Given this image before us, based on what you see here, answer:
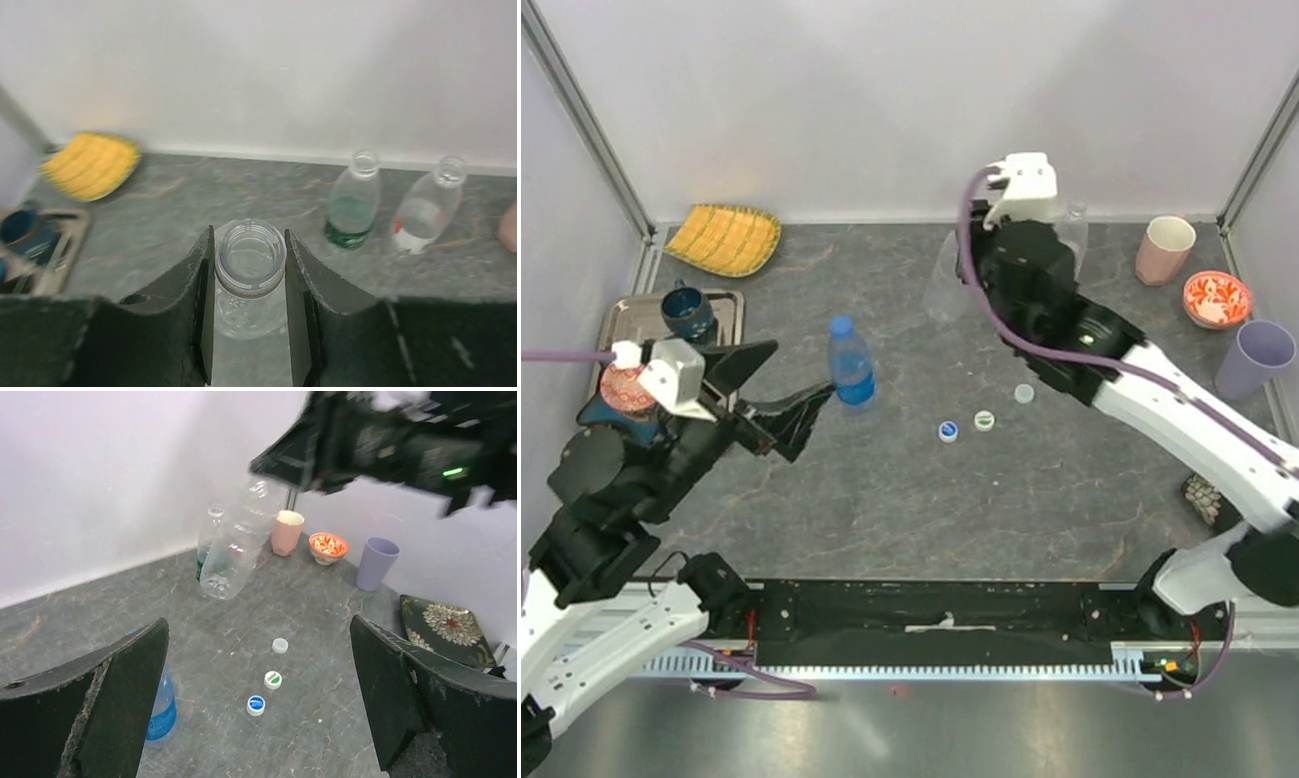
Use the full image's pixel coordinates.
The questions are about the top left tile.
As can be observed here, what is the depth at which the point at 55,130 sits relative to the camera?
0.755m

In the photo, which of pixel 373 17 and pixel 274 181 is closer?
pixel 373 17

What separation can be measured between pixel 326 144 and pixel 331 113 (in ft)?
0.270

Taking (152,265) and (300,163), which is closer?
(152,265)

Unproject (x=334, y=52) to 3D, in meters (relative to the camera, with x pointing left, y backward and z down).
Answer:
(-0.120, -0.490, -0.222)

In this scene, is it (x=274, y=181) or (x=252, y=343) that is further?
(x=274, y=181)

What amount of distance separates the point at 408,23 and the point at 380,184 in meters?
0.279

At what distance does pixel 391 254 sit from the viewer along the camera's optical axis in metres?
0.517

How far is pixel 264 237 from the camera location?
0.439ft

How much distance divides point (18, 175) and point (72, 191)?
21.6 cm

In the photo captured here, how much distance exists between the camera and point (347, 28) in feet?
1.498

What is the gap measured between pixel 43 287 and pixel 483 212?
0.787 m

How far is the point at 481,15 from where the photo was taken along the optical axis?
41.6cm

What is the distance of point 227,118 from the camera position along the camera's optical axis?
637 mm

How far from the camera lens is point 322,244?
1.796ft

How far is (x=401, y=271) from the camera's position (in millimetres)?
506

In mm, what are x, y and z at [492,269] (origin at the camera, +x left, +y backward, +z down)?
(-373, -494, 119)
